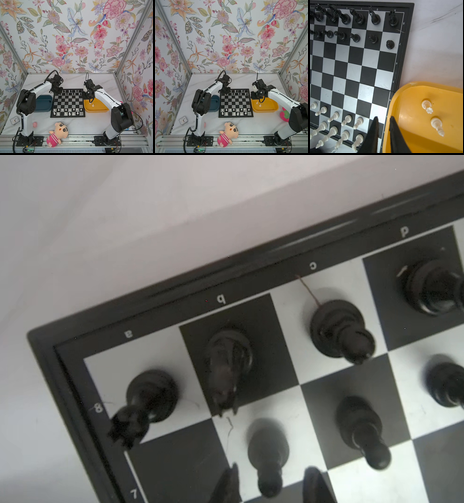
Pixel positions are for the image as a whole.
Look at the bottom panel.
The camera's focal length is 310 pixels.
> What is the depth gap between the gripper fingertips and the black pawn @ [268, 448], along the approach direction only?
23 millimetres ahead.
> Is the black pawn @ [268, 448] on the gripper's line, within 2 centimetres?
yes
